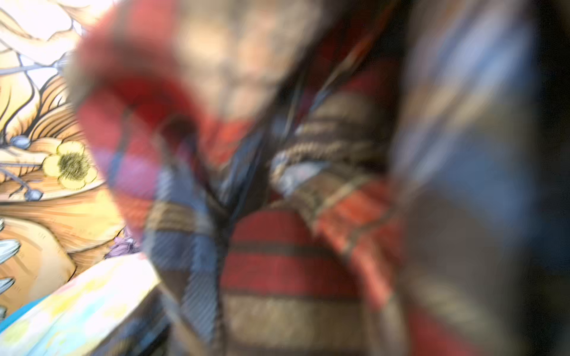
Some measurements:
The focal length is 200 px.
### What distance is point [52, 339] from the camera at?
about 20.4 centimetres

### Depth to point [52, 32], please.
about 23.9 centimetres

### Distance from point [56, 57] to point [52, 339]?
about 29.9 centimetres

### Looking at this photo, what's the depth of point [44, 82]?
about 24.4 centimetres

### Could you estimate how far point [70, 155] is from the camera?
about 28.1 centimetres

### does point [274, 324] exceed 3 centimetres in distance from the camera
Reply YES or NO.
YES

